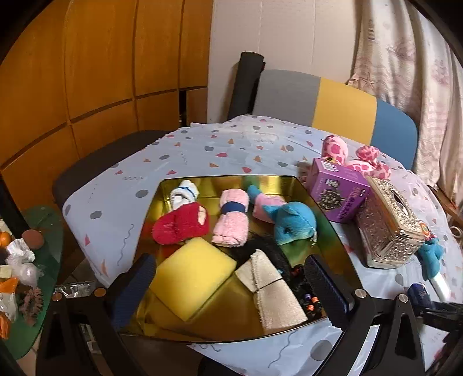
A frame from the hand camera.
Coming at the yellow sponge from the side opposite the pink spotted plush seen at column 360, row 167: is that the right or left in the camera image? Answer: Left
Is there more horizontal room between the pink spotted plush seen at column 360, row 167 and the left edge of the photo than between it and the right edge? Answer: Yes
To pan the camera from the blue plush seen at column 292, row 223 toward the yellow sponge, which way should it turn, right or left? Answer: Left
